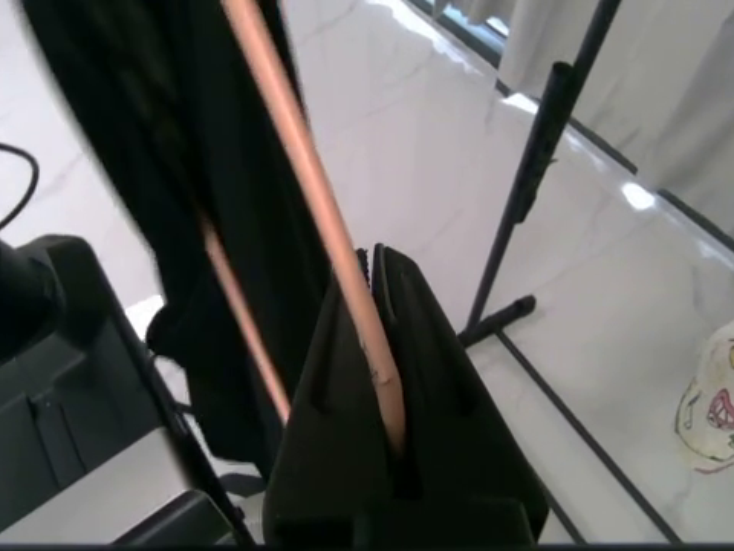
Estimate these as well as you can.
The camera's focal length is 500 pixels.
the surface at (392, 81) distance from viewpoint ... 5.7 feet
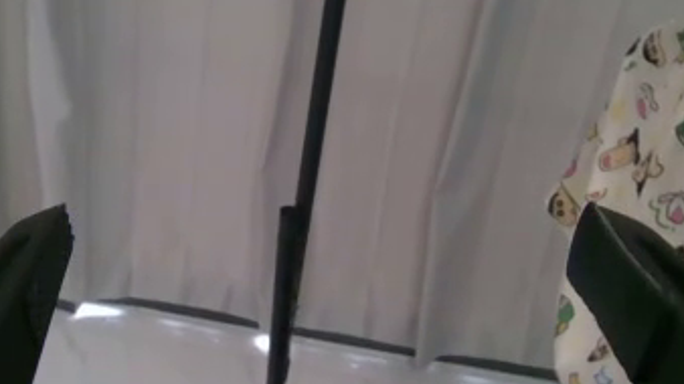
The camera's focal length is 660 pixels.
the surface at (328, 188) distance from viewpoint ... 5.3 feet
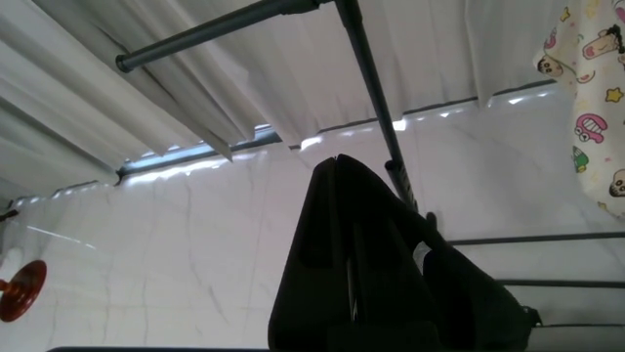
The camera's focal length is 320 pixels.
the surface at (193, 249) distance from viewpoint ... 5.6 feet
